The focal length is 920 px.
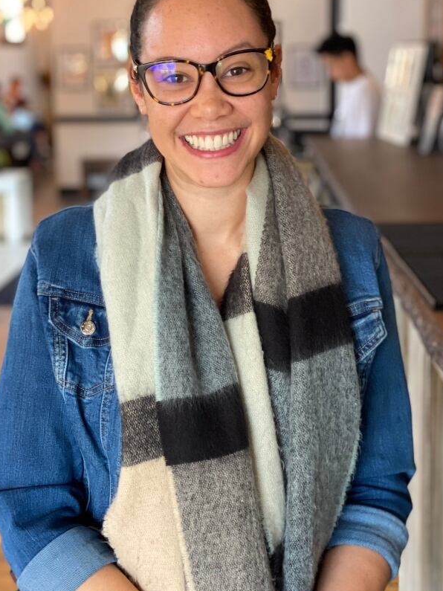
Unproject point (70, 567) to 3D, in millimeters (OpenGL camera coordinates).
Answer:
(-191, -343, -1174)

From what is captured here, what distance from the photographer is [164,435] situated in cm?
114

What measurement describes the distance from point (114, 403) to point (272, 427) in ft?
0.69

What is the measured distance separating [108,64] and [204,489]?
1081 cm

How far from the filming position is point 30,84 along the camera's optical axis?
63.2 ft

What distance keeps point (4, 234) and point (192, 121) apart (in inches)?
313

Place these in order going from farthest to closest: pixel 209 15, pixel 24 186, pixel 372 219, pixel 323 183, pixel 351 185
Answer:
1. pixel 24 186
2. pixel 323 183
3. pixel 351 185
4. pixel 372 219
5. pixel 209 15

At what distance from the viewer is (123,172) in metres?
1.32

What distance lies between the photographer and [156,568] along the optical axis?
1172 millimetres

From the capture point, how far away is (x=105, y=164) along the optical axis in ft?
36.1

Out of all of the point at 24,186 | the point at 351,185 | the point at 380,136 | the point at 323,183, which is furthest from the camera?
the point at 24,186

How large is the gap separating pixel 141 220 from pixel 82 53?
10599mm

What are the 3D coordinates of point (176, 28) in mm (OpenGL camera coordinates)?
(-58, 342, -1173)

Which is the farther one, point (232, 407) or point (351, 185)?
point (351, 185)

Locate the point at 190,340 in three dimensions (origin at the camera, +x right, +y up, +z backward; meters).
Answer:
(-0.04, -0.06, -1.19)

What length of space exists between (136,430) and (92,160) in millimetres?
10187

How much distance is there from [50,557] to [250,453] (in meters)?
0.29

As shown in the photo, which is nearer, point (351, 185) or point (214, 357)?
point (214, 357)

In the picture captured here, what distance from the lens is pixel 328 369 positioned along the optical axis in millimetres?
1209

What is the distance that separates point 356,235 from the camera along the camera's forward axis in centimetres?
133

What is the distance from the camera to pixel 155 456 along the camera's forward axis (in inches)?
45.7

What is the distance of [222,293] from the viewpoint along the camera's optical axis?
1.30 m
